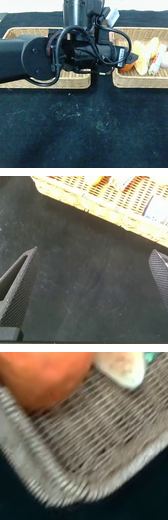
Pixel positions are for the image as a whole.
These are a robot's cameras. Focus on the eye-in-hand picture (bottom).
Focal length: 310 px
How far away from the viewer does the surface at (29, 451) sit? [millimeters]

185 millimeters

The surface at (129, 514) vs the surface at (44, 475), which is nearer the lens?

the surface at (44, 475)

the depth at the surface at (80, 407)? [millimeters]

250 millimeters

How far does the camera sit from the surface at (98, 365)? [millimeters]

241 millimeters

How far does the surface at (89, 452) lie from the point of view of this shot? [millimeters]

242 millimeters

Depth estimate for the surface at (134, 479), please. [millimeters]

259 millimeters

